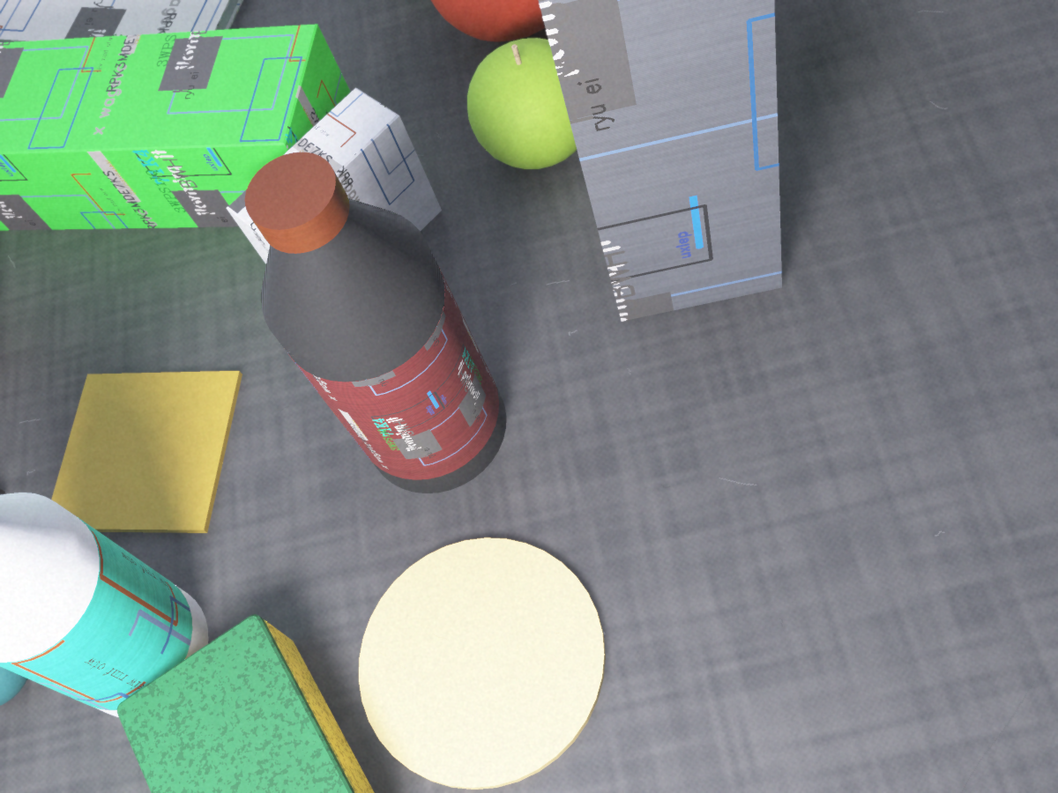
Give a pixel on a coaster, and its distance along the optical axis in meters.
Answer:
[481, 663], 0.459 meters

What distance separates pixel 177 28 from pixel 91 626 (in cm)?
37.5

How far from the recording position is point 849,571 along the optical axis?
17.76 inches

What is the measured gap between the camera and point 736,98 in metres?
0.405

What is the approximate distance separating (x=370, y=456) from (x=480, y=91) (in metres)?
0.176

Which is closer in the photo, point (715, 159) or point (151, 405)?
point (715, 159)

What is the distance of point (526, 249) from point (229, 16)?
0.249 m

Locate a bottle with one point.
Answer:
(374, 327)

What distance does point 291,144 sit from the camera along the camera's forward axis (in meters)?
0.533

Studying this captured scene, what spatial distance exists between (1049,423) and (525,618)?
21.9 cm

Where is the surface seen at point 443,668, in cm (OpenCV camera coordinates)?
(-3.3, 10.6, 46.2)

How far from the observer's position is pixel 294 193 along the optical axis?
14.49 inches

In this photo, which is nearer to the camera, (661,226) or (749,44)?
(749,44)

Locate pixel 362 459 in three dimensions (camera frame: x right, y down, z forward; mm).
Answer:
(-73, 28, 517)

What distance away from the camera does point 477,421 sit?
476mm

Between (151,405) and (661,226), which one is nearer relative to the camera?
(661,226)

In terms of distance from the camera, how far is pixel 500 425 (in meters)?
0.501

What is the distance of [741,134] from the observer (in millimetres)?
422

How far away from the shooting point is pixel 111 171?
56.3 cm
